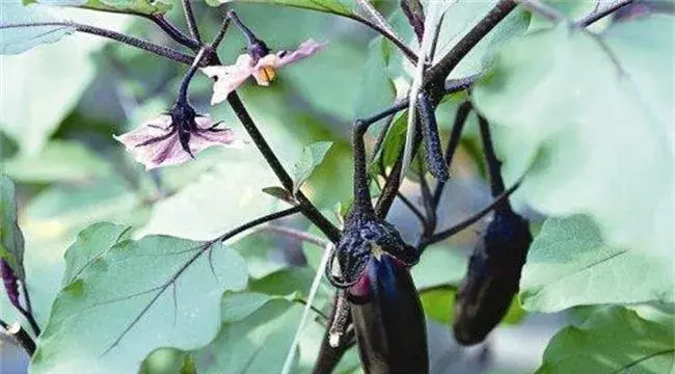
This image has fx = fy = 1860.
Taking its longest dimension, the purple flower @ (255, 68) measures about 5.0 cm.
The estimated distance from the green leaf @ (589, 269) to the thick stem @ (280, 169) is 14.1 cm.
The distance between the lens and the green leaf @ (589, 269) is 80.5 cm.
